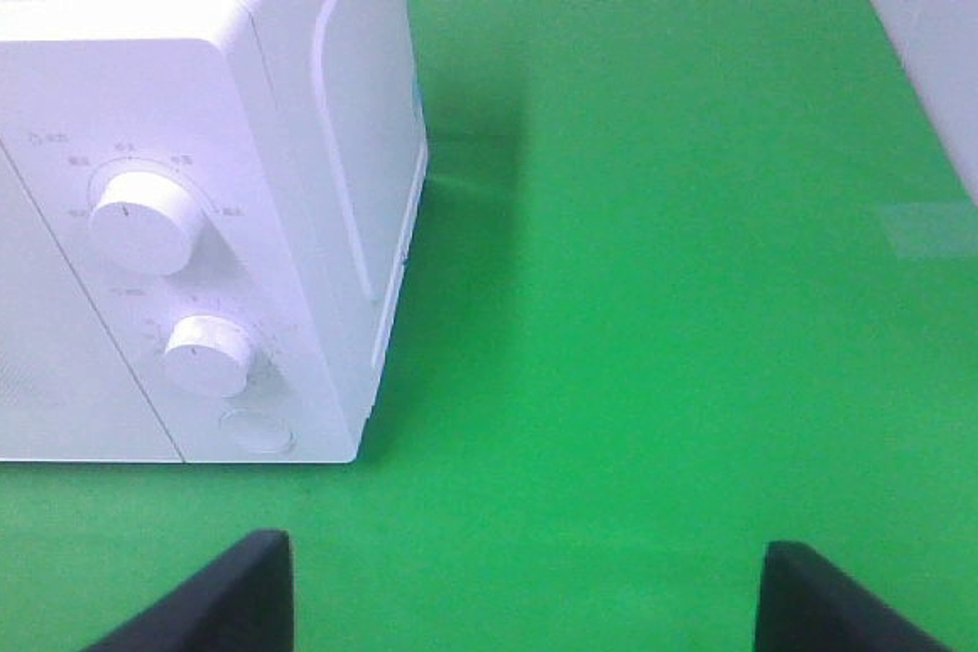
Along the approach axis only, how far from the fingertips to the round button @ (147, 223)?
Approx. 0.205 metres.
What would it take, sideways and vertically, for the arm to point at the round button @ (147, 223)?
Left: 0.134 metres / up: 0.014 metres.
